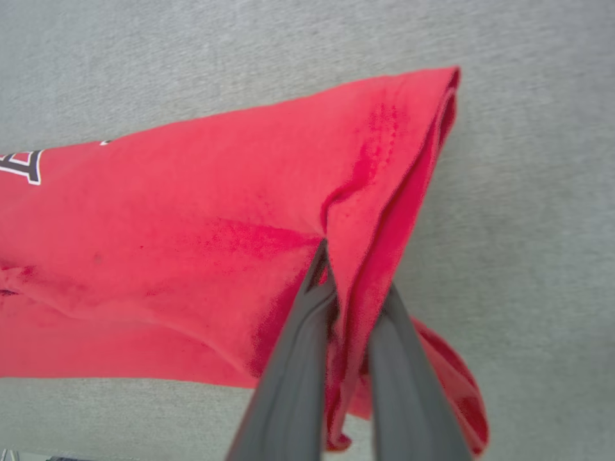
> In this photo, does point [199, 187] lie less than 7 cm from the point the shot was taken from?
nope
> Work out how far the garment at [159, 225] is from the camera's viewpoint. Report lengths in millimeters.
Roughly 171 mm from the viewpoint.
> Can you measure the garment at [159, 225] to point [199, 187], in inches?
I get 1.4 in.
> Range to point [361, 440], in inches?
Around 5.9 in.
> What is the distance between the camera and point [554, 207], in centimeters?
It's roughly 12.3 cm from the lens.
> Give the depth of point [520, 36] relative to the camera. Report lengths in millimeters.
Roughly 130 mm.
